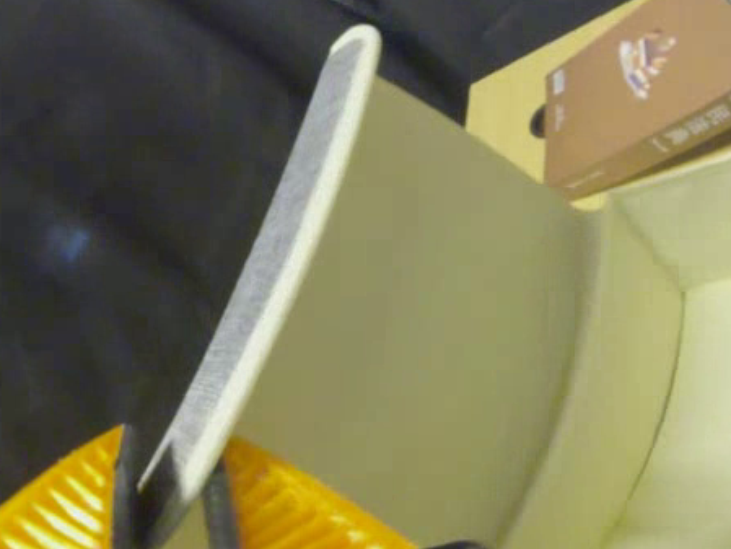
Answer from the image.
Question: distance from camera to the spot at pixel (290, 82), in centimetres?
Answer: 73.9 cm.

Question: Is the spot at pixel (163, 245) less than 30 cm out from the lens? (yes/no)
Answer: No.

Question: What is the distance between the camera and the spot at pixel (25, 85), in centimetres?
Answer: 50.6 cm.

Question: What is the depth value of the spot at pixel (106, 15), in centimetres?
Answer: 56.7 cm.

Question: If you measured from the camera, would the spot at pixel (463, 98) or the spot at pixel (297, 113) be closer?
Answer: The spot at pixel (297, 113).

